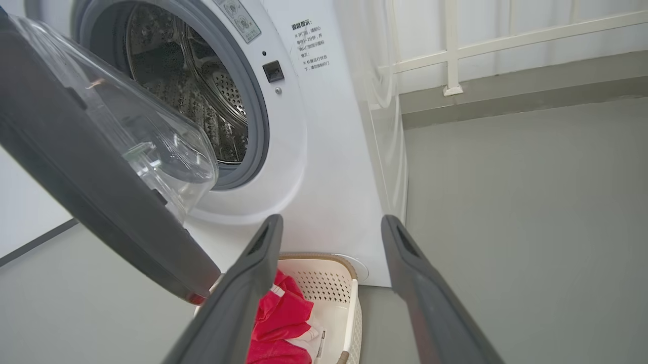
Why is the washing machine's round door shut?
It isn't shut; the door is swung open and the drum inside is visible.
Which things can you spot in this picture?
I can see a front-loading washing machine, a light-coloured basket holding red and white fabric, white rails by a wall, a grey floor and two dark gripper fingers.
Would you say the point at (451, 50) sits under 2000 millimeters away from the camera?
yes
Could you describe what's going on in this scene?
A gripper is pointed down toward a basket of red and white fabric sitting in front of a white front-loading washing machine. The machine's door is open, showing its metal drum. To the right is a stretch of bare grey floor with white rails along the far side.
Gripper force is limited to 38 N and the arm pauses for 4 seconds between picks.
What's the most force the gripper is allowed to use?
The gripper force is limited to 38 N.
